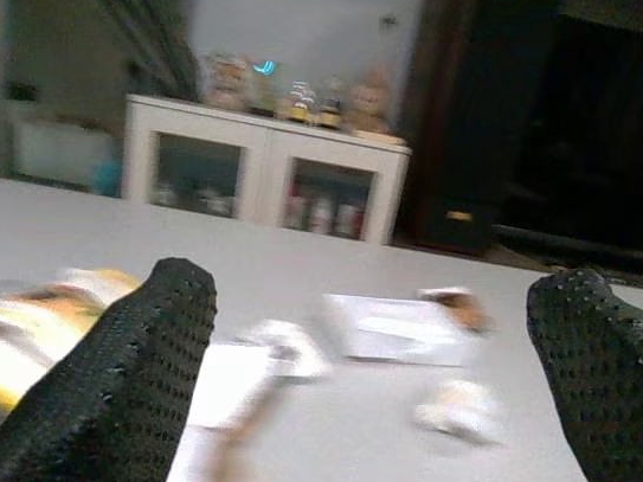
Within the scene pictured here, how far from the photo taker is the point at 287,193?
1.25 meters

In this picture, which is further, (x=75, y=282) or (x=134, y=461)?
(x=75, y=282)

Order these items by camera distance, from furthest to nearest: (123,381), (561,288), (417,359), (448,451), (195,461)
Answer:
(417,359) > (448,451) > (195,461) > (561,288) > (123,381)

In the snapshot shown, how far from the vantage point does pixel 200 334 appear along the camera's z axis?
0.312 feet

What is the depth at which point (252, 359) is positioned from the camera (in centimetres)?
36.5

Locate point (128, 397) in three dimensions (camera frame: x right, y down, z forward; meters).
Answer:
(-0.026, 0.021, 0.064)

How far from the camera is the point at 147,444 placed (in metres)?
0.07

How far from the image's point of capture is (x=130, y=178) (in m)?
1.23

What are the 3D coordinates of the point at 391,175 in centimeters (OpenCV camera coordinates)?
(18.2, -16.9, 124.7)

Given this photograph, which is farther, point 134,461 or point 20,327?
point 20,327

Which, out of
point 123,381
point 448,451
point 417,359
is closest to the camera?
point 123,381

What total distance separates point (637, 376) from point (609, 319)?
11 mm

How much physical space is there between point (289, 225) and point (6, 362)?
1042 millimetres

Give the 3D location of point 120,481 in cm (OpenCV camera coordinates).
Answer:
(-2.7, 3.2, 6.4)

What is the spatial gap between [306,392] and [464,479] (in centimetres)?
13.8

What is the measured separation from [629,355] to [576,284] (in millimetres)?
21

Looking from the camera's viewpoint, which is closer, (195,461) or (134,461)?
(134,461)

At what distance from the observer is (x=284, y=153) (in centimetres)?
122.2

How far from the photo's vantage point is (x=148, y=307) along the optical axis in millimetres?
77

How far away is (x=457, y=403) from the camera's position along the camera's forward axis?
411 mm

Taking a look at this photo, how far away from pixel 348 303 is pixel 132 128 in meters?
0.90

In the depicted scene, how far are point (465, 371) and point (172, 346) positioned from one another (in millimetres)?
457

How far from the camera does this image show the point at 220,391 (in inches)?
13.41
